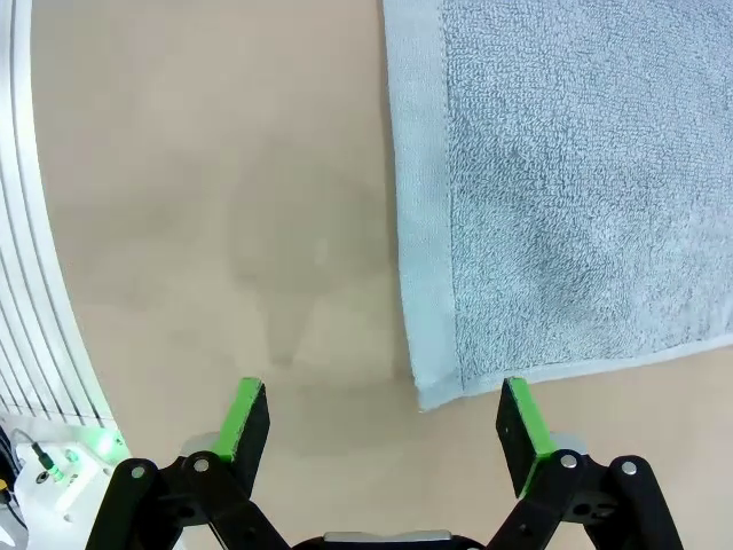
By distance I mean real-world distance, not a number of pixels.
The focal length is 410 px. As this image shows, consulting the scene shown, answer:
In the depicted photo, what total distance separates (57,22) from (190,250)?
113mm

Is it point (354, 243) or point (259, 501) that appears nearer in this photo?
point (354, 243)

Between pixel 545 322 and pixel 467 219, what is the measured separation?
0.052 metres

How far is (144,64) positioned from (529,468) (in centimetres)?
17.3

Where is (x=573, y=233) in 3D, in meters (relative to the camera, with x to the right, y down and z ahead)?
(0.073, -0.018, 0.136)

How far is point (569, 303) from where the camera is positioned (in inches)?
5.77

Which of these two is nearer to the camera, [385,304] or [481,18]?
[481,18]

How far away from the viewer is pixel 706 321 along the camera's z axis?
0.492 feet

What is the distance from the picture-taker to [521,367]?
0.157 meters

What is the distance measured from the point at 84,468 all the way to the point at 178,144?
1.343ft

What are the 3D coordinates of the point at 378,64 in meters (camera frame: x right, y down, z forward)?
(0.003, -0.068, 0.117)

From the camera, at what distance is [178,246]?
0.458 feet

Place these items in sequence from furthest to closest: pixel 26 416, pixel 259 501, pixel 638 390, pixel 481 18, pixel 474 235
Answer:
1. pixel 26 416
2. pixel 259 501
3. pixel 638 390
4. pixel 474 235
5. pixel 481 18

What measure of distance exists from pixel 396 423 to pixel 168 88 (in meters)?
0.156

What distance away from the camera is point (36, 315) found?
0.314 meters

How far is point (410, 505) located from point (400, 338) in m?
0.101

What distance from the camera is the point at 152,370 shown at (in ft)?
0.528

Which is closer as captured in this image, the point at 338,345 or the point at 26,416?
the point at 338,345

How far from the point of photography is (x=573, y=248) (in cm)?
13.8

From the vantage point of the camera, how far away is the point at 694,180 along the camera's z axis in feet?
0.412

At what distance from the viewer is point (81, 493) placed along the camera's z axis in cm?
32.1

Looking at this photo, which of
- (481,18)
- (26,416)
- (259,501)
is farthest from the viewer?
(26,416)

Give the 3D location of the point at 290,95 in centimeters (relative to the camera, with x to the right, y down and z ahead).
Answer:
(-2.5, -6.0, 12.0)
